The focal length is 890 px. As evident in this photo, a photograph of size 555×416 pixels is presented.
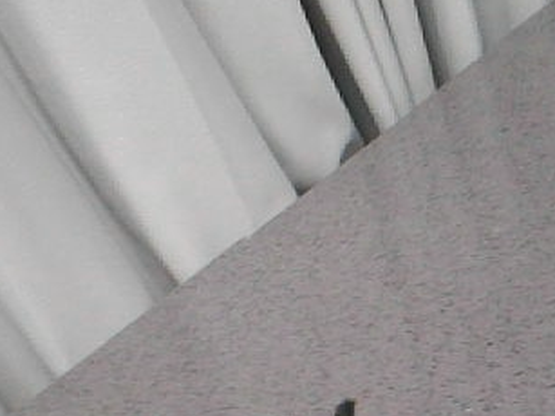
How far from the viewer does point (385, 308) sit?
570 millimetres

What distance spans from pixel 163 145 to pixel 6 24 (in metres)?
0.132

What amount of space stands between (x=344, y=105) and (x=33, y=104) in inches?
11.68

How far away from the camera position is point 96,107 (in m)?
0.616

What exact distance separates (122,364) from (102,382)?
0.060ft

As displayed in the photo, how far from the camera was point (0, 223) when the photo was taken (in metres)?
0.577

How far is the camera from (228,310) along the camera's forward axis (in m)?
0.623

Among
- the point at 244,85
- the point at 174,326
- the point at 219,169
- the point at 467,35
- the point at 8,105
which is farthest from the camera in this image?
the point at 467,35

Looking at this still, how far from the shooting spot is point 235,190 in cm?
68.8

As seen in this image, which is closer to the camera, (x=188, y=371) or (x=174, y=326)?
(x=188, y=371)

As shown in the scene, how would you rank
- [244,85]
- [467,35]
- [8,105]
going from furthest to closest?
[467,35] > [244,85] > [8,105]

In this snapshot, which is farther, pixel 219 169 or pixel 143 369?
pixel 219 169

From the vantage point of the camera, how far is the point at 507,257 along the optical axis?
574mm

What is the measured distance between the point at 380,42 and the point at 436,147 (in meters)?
0.116

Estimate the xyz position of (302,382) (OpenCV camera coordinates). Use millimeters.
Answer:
(15, 106, 538)

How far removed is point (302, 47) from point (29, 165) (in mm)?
266

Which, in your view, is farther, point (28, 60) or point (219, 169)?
point (219, 169)

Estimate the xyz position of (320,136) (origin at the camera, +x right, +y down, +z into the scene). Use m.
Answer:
(0.039, -0.064, 0.793)

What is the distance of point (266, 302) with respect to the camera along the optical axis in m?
0.617

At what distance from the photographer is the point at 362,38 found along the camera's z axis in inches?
29.85

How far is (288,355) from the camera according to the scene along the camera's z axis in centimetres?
56.3

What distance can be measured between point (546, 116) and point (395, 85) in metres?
0.149

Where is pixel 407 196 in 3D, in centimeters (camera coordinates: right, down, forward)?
(9.9, -0.9, 67.1)
